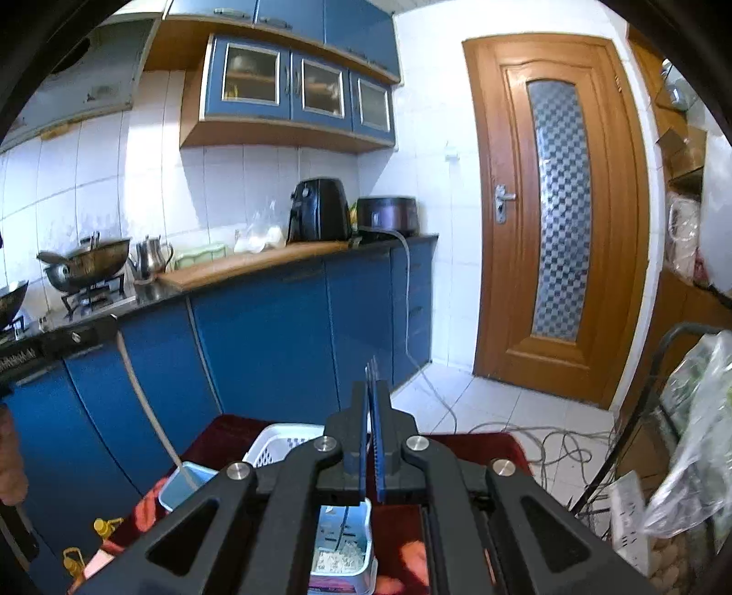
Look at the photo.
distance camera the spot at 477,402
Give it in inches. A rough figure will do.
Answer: 52 inches
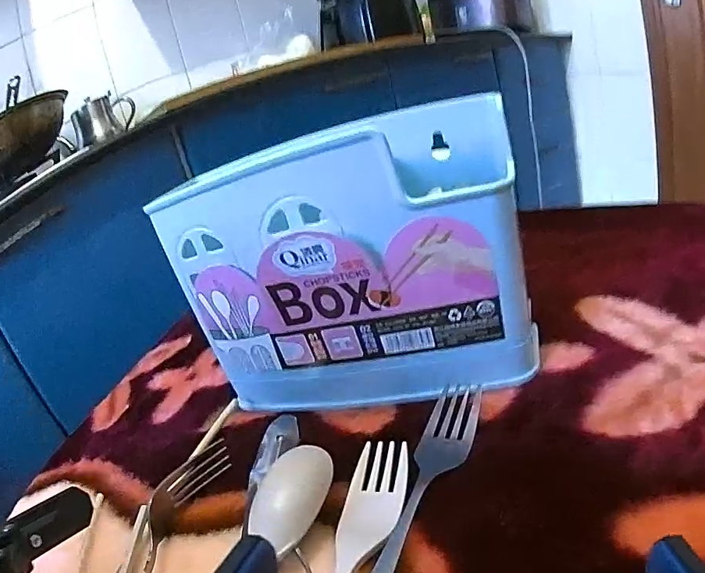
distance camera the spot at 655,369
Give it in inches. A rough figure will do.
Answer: 8 inches
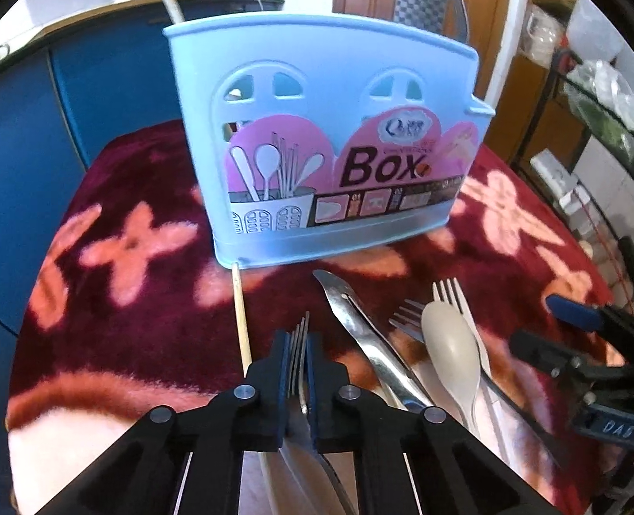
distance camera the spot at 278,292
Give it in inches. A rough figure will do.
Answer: 6 inches
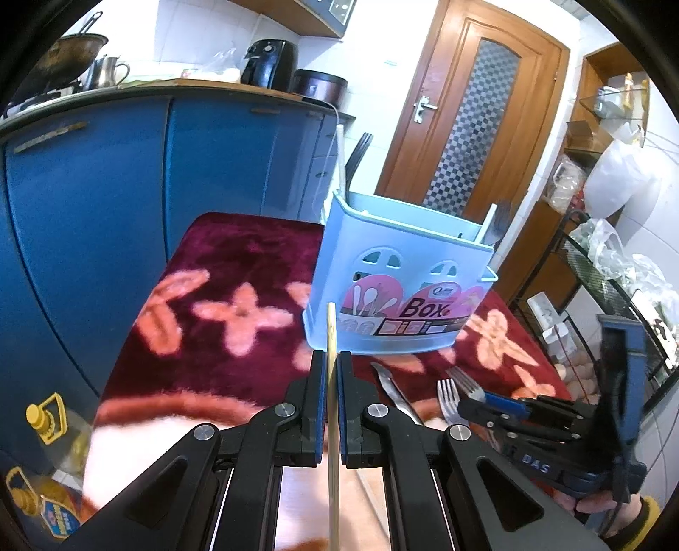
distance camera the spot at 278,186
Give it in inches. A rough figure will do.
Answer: 40 inches
